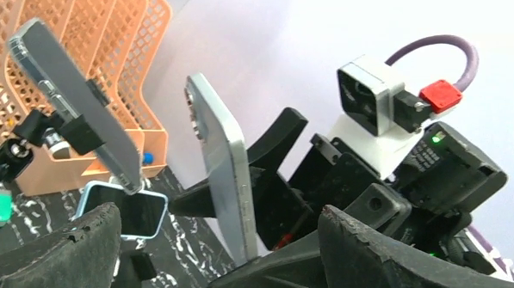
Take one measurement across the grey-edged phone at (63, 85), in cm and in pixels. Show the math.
Physical size ≈ 15.0 cm
Endpoints: (19, 28), (141, 185)
Size in the image = √((141 - 19)² + (185 - 28)²) = 199 px
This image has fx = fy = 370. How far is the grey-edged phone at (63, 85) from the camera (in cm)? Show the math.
Distance from the camera = focal length · physical size / size in the image = 370 · 15.0 / 199 = 27.9 cm
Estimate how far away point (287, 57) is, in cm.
81.0
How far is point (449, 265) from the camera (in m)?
0.09
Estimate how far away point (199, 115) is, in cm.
20.1
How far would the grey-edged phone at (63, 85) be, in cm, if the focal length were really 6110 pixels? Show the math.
Distance from the camera = focal length · physical size / size in the image = 6110 · 15.0 / 199 = 460.6 cm
